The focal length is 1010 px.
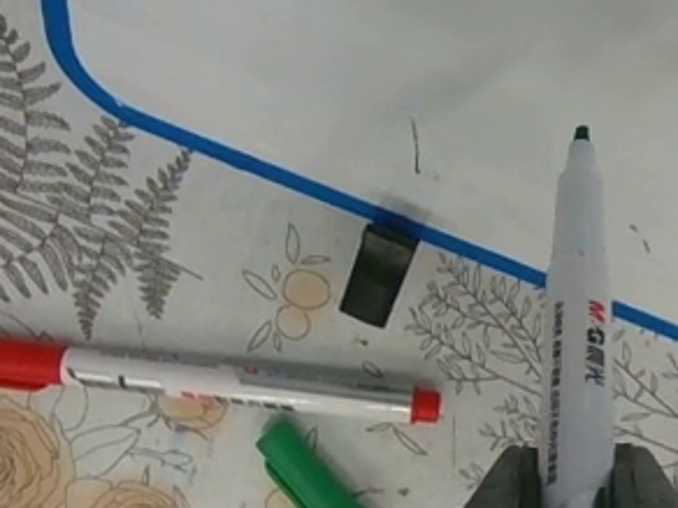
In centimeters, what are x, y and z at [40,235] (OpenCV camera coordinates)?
(-7.7, -0.4, 29.6)

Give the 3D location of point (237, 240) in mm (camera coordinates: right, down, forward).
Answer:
(-26, -3, 290)

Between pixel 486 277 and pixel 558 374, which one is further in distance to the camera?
pixel 486 277

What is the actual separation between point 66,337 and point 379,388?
0.282 ft

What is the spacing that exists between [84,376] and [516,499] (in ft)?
0.626

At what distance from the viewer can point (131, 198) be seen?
29.3 centimetres

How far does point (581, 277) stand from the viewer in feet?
0.480

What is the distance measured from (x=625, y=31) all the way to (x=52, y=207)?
6.52 inches

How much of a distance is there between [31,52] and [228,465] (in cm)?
12.2

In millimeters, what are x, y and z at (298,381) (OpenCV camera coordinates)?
(-10, 35, 281)

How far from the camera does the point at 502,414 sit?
28.2cm

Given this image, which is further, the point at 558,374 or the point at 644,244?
the point at 644,244

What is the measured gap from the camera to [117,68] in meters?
0.270

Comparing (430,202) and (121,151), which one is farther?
(121,151)

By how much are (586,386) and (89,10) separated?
0.170m

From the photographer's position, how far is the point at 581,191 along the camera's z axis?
160 millimetres

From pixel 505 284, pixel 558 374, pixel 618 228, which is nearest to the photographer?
pixel 558 374

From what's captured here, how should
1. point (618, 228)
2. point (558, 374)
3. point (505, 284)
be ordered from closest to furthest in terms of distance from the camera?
point (558, 374)
point (618, 228)
point (505, 284)

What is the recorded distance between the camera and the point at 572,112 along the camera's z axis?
0.222 m

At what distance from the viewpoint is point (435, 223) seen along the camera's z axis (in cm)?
26.3

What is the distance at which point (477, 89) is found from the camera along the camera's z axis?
228mm

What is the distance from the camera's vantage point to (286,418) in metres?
0.290
